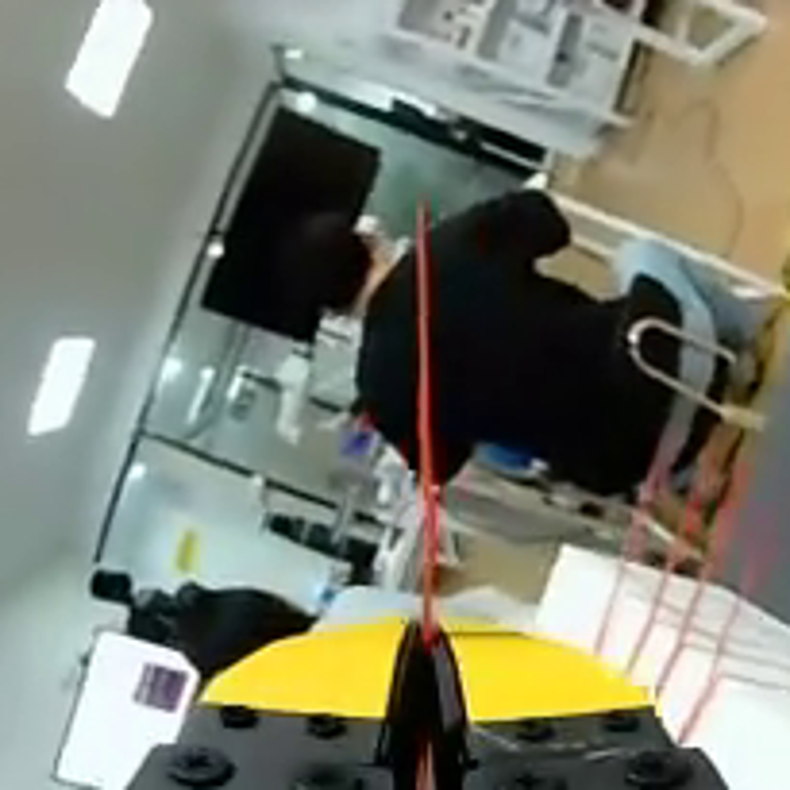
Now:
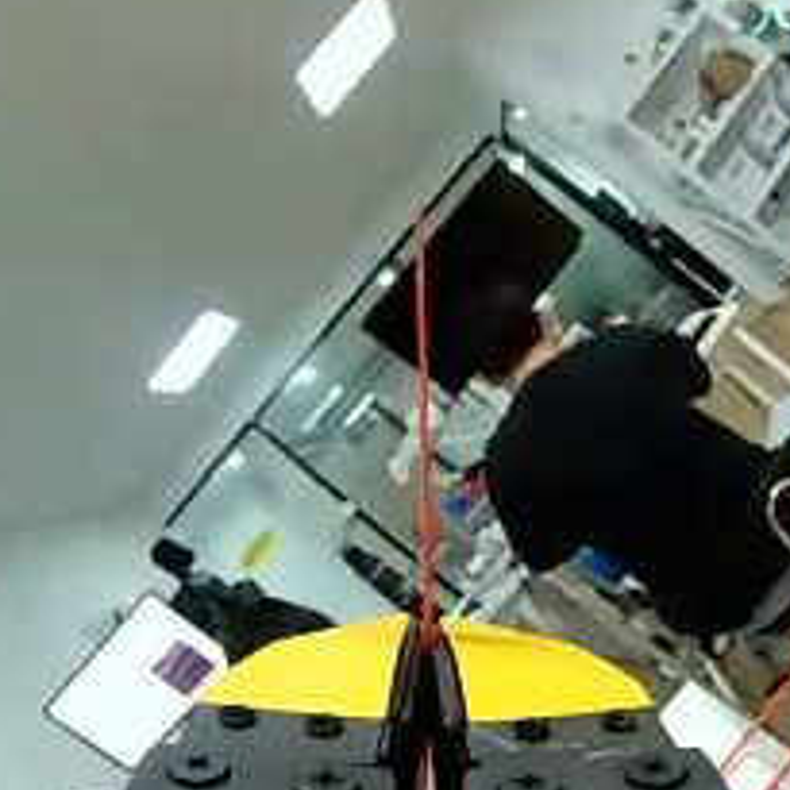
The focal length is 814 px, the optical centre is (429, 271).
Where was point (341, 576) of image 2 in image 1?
[273, 548]
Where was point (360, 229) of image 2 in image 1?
[175, 211]
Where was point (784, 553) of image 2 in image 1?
[664, 390]
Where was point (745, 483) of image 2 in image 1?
[605, 338]
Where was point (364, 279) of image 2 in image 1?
[195, 258]
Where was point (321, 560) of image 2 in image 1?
[249, 540]
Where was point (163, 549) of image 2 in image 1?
[100, 581]
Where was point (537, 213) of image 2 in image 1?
[331, 142]
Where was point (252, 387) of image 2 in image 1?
[127, 397]
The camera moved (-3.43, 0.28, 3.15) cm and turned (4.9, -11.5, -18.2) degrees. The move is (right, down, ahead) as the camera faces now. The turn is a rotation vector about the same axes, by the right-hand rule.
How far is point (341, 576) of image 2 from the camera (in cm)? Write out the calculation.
Match in image 1: (273, 548)
Lens distortion: too large to triangulate
Depth by eye ≈ 568.3 cm
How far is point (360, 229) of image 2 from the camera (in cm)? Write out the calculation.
Match in image 1: (175, 211)
Lens distortion: too large to triangulate
Depth by eye ≈ 590.5 cm
